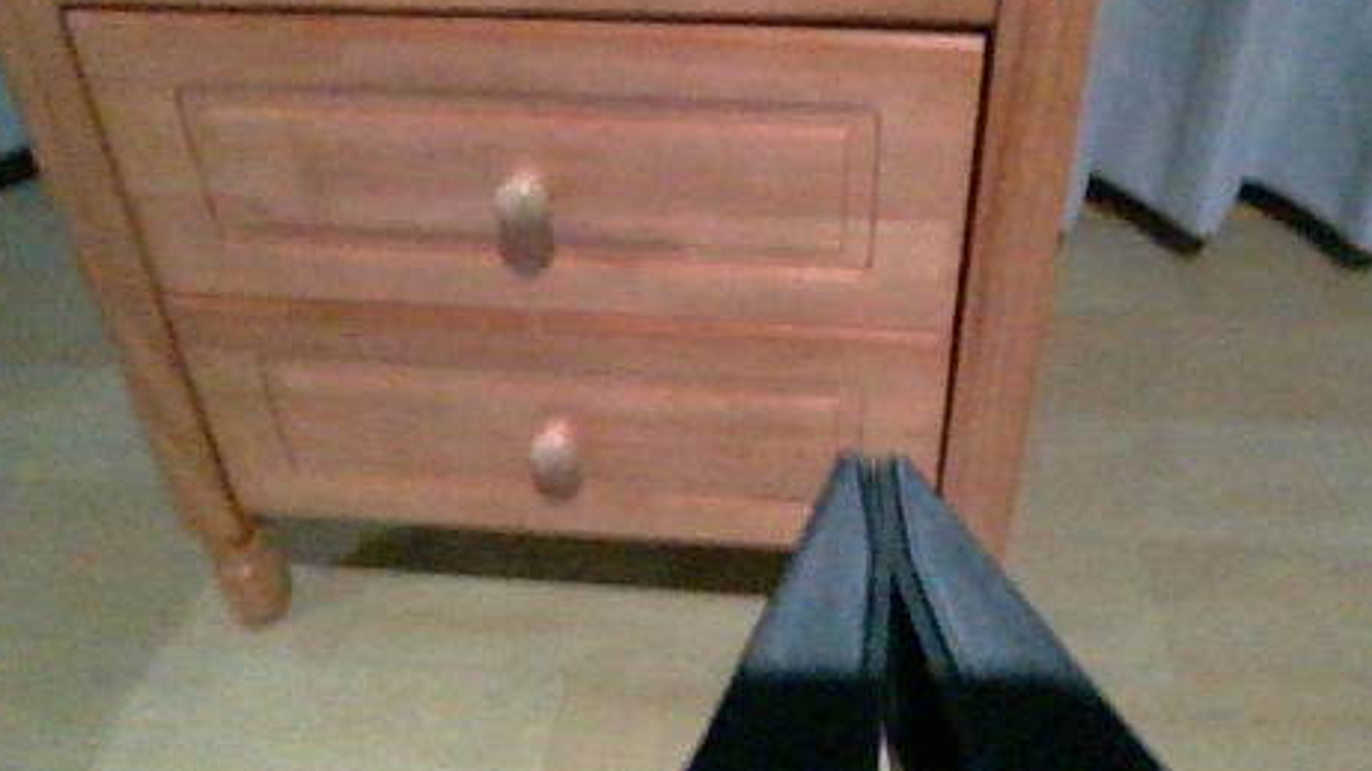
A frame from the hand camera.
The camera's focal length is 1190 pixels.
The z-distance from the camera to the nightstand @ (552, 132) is 51 centimeters.
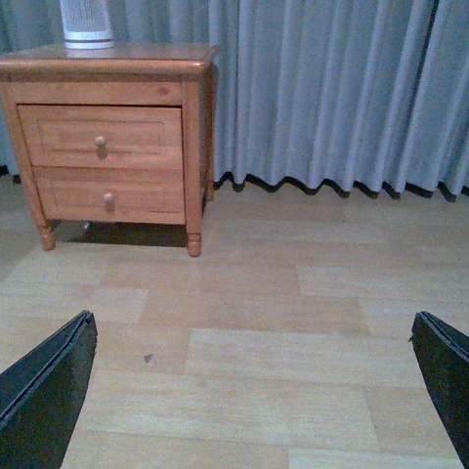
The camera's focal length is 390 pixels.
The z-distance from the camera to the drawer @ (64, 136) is 91 centimeters.
